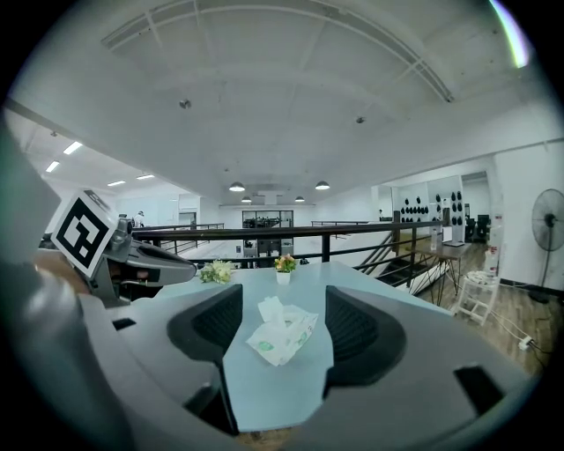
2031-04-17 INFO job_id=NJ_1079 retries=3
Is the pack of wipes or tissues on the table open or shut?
Open, with a sheet sticking out
Say the depth of the point at column 231, row 271. Report lengths in feet.
2.5 feet
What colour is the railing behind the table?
The railing is black.
Am I right that the point at column 359, row 195 is closer to the camera than the point at column 364, row 181, or not?
No
Which is closer to the camera if you compare the pack at column 282, row 332 and the point at column 175, row 135?
The pack at column 282, row 332
If you measured straight from the pack at column 282, row 332 to the point at column 359, row 195 with a ruler, what would you get? Report lengths in feet.
17.2 feet
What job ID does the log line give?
NJ_1079
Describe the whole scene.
A gripper with dark fingers is held over a pale blue table with a soft white and green pack and some flowers on it. Behind the table is a railing, and beyond it a large, bright indoor space with white walls and hanging lamps. A standing fan and a small white stool or step are off to the right.
